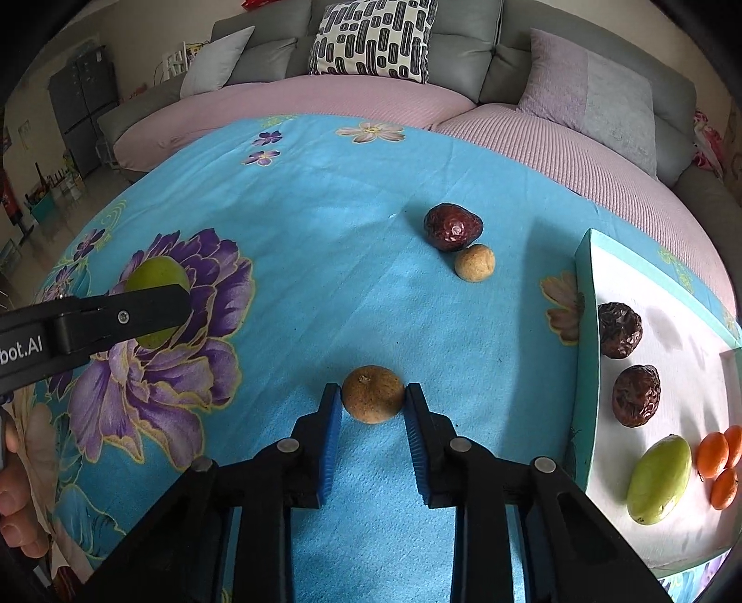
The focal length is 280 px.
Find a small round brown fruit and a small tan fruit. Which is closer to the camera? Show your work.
Small round brown fruit: at (373, 404), depth ≈ 10.9 cm
Small tan fruit: at (474, 263), depth ≈ 15.8 cm
Comparison: 10.9 < 15.8
Closer to the camera: small round brown fruit
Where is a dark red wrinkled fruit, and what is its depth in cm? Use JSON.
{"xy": [453, 227], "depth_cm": 16.7}
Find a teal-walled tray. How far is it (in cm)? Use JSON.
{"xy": [585, 325], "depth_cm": 13.2}
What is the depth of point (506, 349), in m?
0.14
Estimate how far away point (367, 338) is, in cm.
14.4
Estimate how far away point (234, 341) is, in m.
0.14
